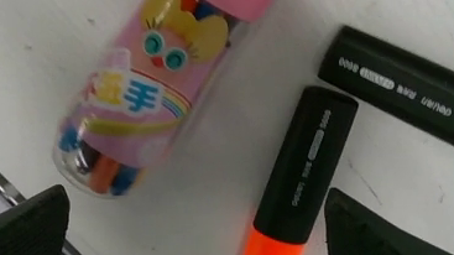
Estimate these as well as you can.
Only counting the approach direction, the orange-capped marker at (301, 186) is forward of the fingertip plane by 4 cm.
The gap from the gripper tips to the green-capped marker at (449, 104) is around 11 cm.
I need to move sideways to line up with the orange-capped marker at (301, 186), and the move is 4 cm right.
